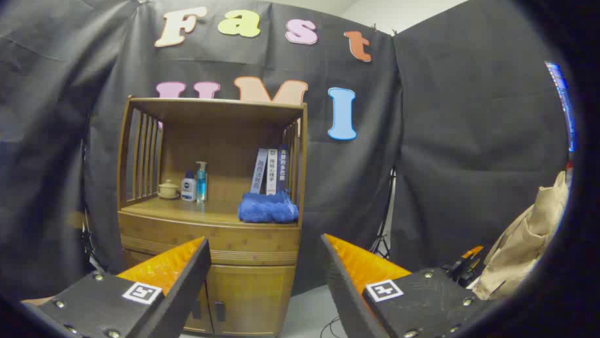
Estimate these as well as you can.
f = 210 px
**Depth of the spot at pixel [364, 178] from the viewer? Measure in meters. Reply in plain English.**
In camera coordinates, the spot at pixel [364, 178] has a depth of 1.109 metres.

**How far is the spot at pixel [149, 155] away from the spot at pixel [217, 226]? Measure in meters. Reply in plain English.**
The 3D distance between the spot at pixel [149, 155] and the spot at pixel [217, 226] comes to 0.452 metres.

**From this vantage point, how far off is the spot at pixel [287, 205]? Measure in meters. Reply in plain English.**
Relative to the camera, the spot at pixel [287, 205] sits at a depth of 0.606 metres.

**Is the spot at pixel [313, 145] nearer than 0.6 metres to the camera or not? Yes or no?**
no

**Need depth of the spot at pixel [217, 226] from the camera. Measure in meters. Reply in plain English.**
The z-distance from the camera to the spot at pixel [217, 226] is 0.532 metres.

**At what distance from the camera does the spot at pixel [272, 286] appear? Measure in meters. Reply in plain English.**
Looking through the camera, the spot at pixel [272, 286] is about 0.586 metres away.

